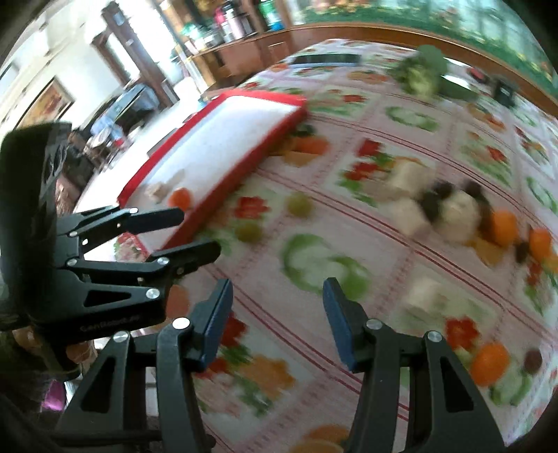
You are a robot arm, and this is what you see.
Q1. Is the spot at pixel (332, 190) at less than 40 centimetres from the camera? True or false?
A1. True.

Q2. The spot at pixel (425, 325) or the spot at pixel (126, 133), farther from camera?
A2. The spot at pixel (126, 133).

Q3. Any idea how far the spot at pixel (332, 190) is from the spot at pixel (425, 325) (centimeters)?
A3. Approximately 15.3 centimetres.

